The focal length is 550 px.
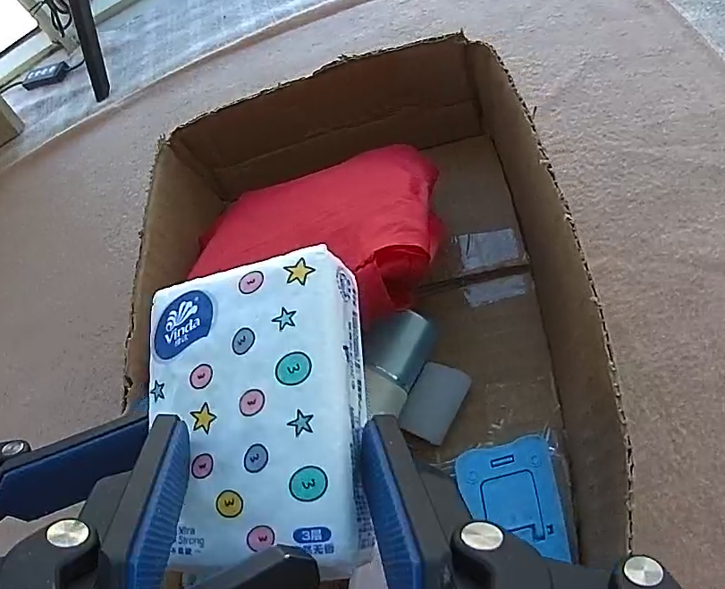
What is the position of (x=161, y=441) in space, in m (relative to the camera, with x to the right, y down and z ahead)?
(-0.038, 0.029, 0.098)

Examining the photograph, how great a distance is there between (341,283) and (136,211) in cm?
25.4

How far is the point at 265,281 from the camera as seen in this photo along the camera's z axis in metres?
0.121

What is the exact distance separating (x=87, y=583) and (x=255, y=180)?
0.812 feet

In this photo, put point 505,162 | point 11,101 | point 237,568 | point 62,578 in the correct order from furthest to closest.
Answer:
1. point 11,101
2. point 505,162
3. point 237,568
4. point 62,578

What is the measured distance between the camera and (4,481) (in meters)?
0.110

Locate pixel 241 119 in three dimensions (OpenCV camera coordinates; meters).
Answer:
(-0.057, -0.085, 0.253)

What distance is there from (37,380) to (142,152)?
6.80 inches

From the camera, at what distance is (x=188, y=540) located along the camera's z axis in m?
0.107

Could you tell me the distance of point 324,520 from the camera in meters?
0.101

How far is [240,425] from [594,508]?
0.122 metres

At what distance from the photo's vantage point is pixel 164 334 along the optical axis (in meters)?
0.125

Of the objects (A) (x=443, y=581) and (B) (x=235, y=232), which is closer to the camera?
(A) (x=443, y=581)

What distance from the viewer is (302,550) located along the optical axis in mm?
96

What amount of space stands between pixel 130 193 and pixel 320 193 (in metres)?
0.188

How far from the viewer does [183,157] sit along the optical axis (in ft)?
0.865

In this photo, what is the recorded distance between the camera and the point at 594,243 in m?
0.232

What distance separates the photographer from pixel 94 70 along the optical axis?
0.396m

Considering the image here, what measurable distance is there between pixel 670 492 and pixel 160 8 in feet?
1.787

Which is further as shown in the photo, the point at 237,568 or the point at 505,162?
the point at 505,162

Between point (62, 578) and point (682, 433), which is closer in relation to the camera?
point (62, 578)

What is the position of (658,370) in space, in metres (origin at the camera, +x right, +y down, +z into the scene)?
(0.122, 0.030, 0.201)

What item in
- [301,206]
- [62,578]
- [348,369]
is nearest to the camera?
[62,578]
